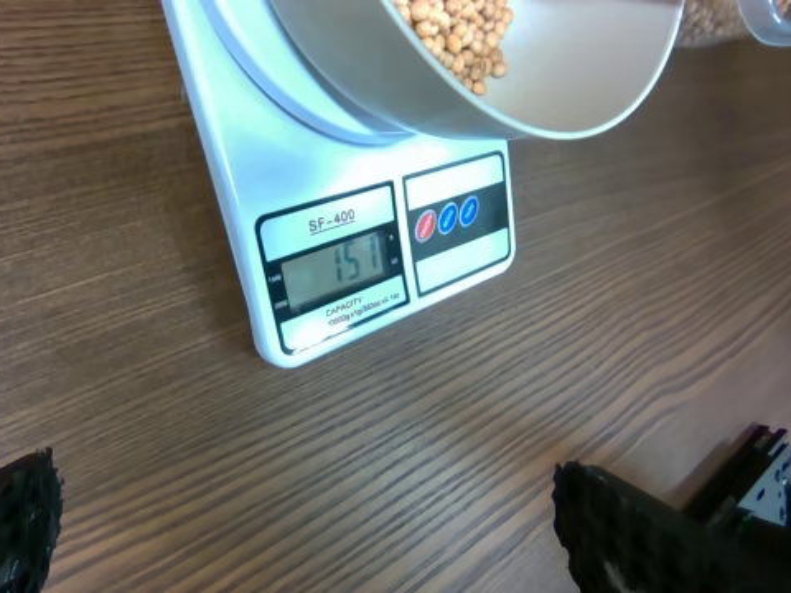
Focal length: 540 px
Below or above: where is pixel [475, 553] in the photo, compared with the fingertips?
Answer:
below
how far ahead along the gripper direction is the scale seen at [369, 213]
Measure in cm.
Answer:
14 centimeters
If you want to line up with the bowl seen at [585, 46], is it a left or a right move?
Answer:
right
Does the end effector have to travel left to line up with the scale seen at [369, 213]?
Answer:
no
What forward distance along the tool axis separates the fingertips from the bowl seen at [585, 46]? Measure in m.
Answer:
0.15 meters
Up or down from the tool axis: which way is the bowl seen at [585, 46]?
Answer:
up
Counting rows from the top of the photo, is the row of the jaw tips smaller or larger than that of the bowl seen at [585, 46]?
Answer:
larger
